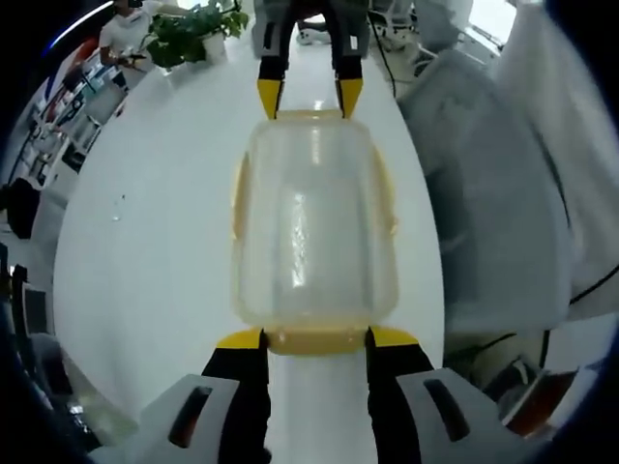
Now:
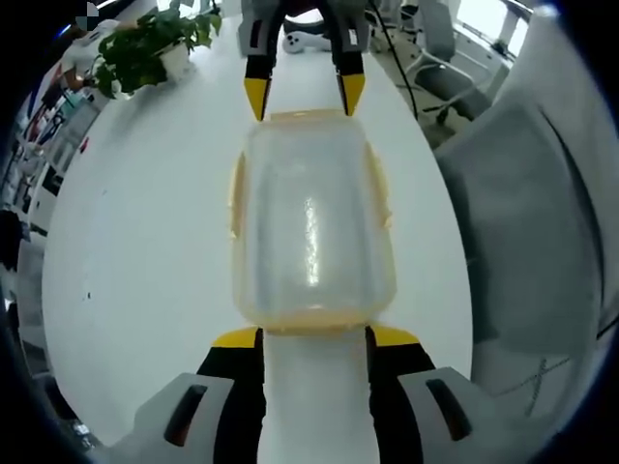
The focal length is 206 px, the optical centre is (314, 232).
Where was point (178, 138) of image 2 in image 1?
[219, 93]
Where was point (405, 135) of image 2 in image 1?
[376, 91]
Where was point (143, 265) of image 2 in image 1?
[185, 159]
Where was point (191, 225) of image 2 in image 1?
[228, 132]
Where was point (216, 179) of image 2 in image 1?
[248, 110]
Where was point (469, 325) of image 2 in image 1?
[426, 199]
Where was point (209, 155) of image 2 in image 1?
[243, 100]
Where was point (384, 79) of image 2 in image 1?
[369, 61]
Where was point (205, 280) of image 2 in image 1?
[233, 157]
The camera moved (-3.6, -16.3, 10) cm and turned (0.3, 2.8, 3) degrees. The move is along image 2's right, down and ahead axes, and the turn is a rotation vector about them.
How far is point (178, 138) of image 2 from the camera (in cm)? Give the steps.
Match in image 1: (219, 93)
Lens distortion: too large to triangulate
Estimated depth ≈ 26.6 cm
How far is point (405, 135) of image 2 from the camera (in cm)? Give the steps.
Match in image 1: (376, 91)
Lens distortion: too large to triangulate
Estimated depth ≈ 25.8 cm
